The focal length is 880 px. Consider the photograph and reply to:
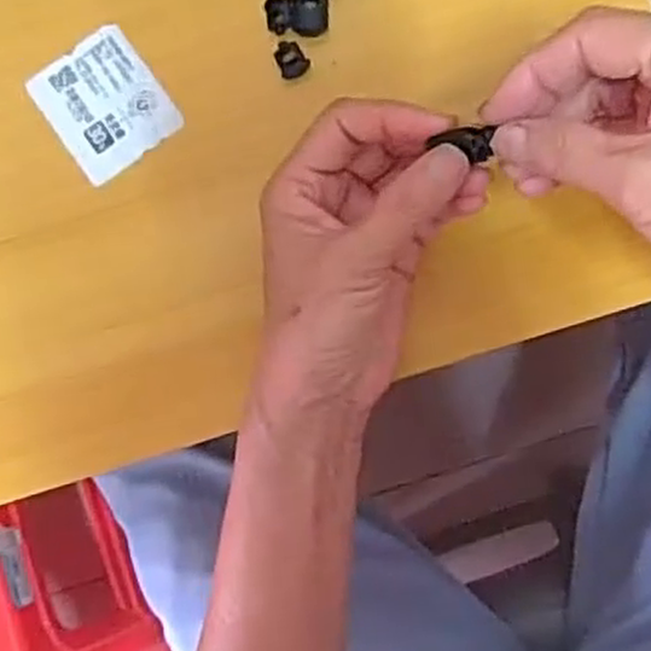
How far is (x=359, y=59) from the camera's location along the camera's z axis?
0.379 metres

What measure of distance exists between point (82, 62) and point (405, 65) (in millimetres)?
143

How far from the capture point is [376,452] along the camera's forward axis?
86.4 cm

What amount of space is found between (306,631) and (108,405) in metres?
0.132

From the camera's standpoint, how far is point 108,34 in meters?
0.391

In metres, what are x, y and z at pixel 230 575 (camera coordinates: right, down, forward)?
(-0.035, 0.093, 0.331)

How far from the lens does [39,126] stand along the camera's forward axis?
15.32 inches

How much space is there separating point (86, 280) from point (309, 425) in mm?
127

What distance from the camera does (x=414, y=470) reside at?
87.2cm

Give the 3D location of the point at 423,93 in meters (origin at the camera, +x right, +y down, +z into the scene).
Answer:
(0.042, -0.099, 0.375)

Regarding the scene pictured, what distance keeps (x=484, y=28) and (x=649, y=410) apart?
0.984 ft

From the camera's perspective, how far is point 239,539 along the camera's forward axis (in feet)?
1.077

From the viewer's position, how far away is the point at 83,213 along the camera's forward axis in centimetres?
38.4

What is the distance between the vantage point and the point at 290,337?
1.044ft

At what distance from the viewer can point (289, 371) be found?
320 mm

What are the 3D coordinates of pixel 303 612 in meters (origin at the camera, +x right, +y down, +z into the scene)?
(-0.008, 0.105, 0.324)
